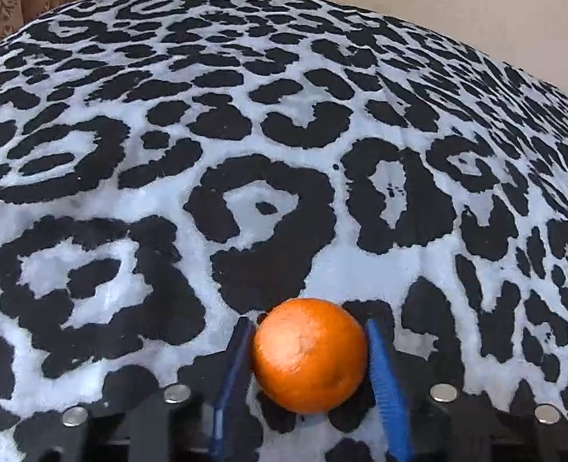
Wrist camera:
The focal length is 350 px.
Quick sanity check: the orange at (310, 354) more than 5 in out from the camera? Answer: no
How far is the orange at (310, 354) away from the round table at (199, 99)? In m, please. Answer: They're about 0.163 m apart.
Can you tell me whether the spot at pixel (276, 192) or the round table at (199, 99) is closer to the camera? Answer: That would be the spot at pixel (276, 192).
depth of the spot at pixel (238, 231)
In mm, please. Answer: Maybe 154 mm.
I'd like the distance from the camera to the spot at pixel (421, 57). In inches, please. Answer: Close to 12.1 in.
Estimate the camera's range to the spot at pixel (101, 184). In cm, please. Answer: About 15.1 cm.
